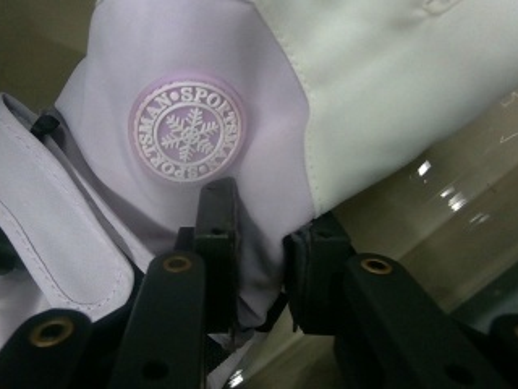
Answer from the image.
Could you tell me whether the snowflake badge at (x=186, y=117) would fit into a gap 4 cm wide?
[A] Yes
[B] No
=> [A] Yes
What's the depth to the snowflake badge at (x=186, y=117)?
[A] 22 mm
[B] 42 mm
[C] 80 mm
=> [C] 80 mm
